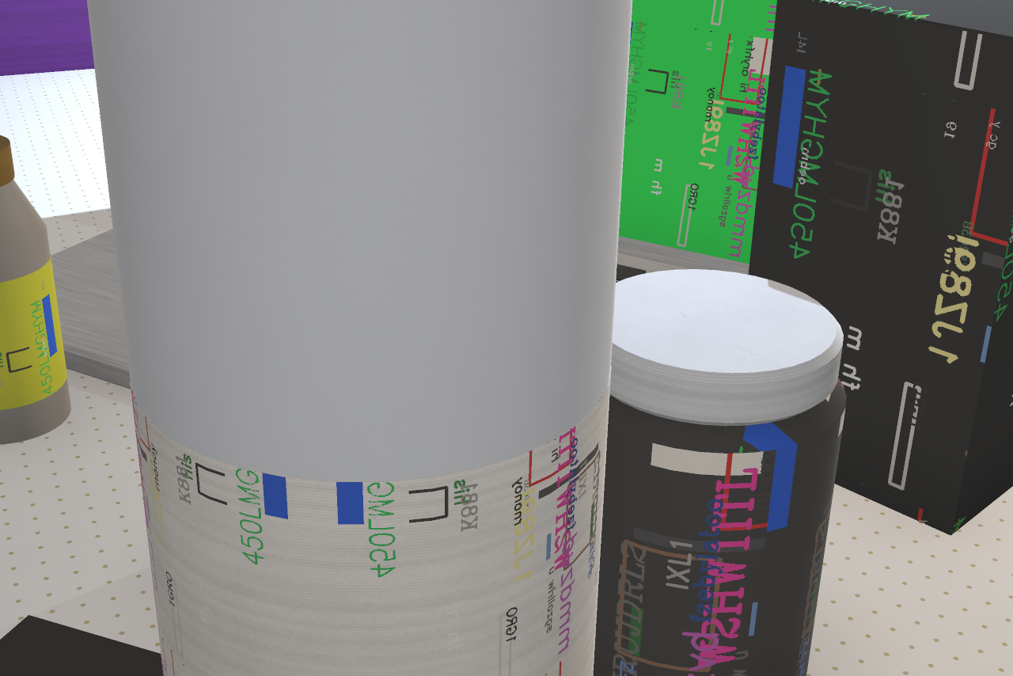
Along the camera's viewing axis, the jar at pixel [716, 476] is 34.3 cm out.
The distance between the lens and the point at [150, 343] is 22.1 cm.
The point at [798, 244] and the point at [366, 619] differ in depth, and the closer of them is the point at [366, 619].
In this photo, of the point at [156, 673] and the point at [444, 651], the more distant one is the point at [156, 673].
